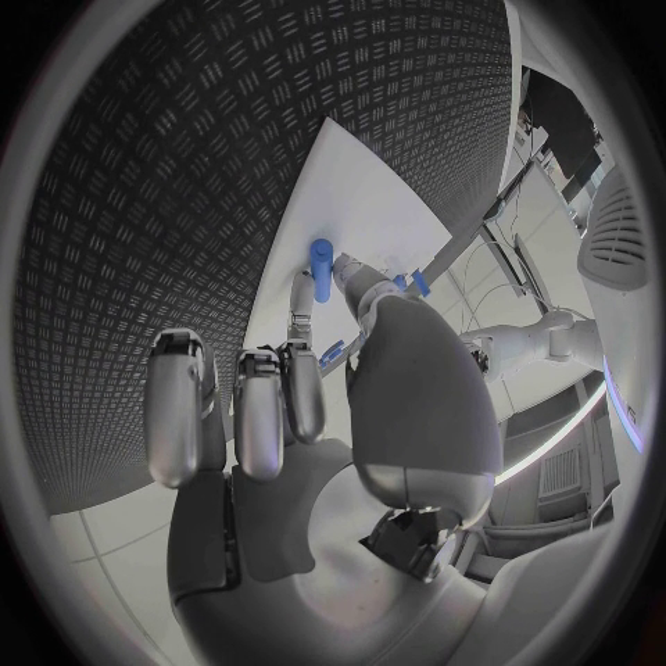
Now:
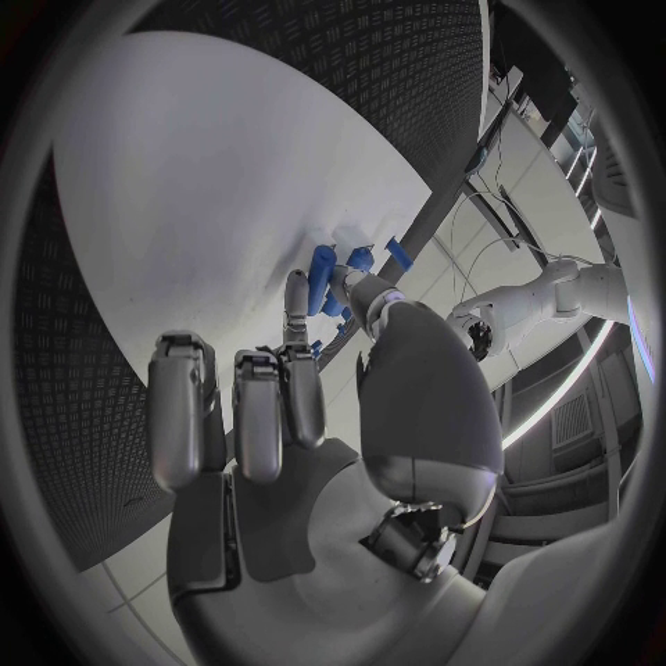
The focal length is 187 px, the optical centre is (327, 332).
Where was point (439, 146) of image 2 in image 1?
[462, 206]
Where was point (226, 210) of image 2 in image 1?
[349, 237]
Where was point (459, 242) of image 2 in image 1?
[471, 280]
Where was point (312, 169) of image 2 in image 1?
[389, 224]
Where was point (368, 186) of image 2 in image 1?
[411, 234]
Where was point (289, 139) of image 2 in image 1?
[386, 209]
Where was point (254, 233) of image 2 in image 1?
[352, 252]
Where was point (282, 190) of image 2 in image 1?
[373, 233]
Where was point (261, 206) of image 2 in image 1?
[362, 239]
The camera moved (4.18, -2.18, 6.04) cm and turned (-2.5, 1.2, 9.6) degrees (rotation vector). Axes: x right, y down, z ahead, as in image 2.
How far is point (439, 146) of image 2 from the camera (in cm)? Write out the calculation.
In image 1: (462, 206)
Lens distortion: too large to triangulate
Estimated depth: about 15.2 cm
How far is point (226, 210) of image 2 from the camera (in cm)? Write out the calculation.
In image 1: (349, 237)
Lens distortion: too large to triangulate
Estimated depth: about 6.0 cm
